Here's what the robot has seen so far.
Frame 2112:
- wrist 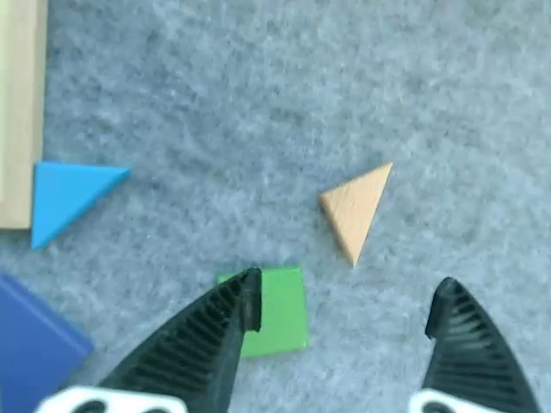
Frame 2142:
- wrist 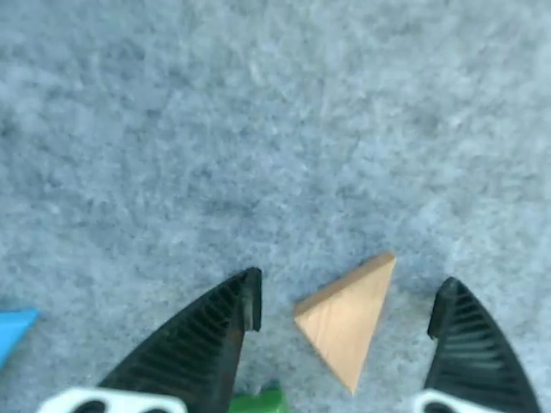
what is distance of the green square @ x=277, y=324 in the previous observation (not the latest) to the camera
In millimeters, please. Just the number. 164
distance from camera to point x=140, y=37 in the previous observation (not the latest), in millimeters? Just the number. 161
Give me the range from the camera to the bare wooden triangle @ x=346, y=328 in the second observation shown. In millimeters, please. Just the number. 114
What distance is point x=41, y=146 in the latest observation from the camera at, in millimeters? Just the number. 108
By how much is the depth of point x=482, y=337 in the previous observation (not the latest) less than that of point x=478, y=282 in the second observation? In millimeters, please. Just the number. 28
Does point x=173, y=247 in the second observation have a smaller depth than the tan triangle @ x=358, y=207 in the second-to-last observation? Yes.
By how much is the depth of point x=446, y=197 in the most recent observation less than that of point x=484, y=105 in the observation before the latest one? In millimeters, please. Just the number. 68
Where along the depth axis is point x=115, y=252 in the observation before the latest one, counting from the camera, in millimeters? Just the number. 162
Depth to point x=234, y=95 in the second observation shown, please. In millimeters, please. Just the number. 105
